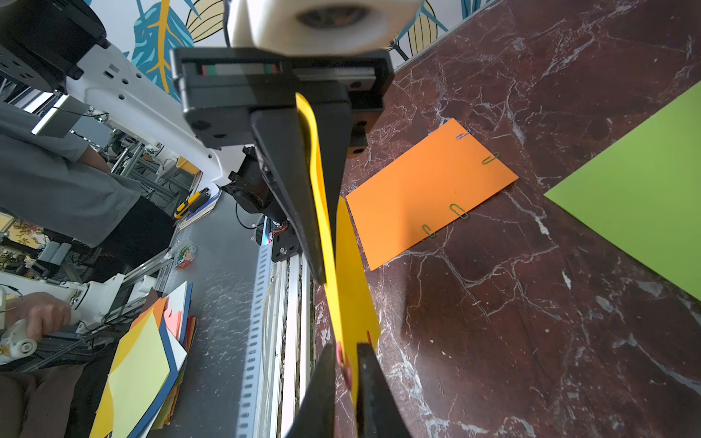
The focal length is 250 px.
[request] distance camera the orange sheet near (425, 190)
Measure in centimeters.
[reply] Its depth is about 35.5 cm.
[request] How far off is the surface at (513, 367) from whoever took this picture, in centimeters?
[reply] It's about 22.1 cm away.
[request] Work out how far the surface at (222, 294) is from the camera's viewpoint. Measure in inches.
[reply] The depth is 20.3 in.
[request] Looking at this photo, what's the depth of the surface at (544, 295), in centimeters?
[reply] The surface at (544, 295) sits about 23.1 cm away.
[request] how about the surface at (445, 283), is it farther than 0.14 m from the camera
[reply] Yes.
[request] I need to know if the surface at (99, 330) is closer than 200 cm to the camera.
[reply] Yes.
